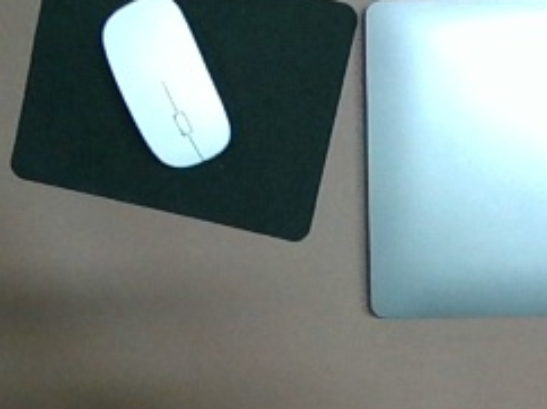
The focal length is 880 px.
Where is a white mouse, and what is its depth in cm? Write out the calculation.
Location: (166, 84)
Opposite edges: (130, 2), (198, 162)
Size in the image = sqrt((198 - 130)^2 + (162 - 2)^2) = 174 px
Physical size ≈ 11.2 cm
Distance = focal length * physical size / size in the image = 880 * 11.2 / 174 = 56.6 cm
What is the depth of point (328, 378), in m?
0.61
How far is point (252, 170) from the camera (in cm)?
59.3
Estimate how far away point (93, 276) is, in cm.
60.4
